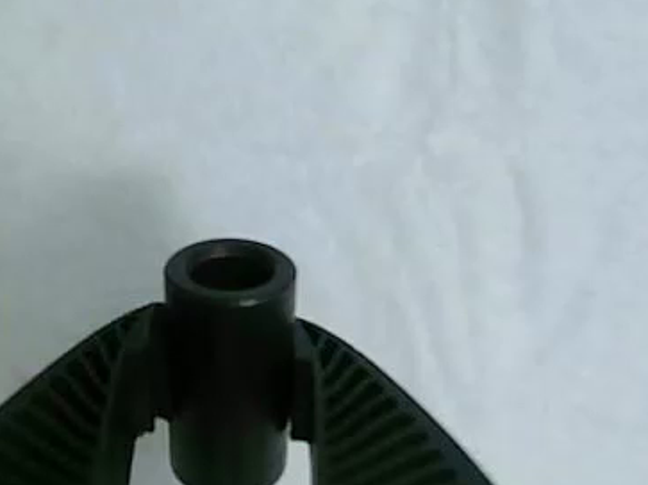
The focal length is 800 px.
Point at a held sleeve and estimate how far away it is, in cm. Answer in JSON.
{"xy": [231, 311], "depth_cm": 11.6}
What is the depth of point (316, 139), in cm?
14.9
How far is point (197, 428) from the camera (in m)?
0.127
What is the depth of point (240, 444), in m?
0.127
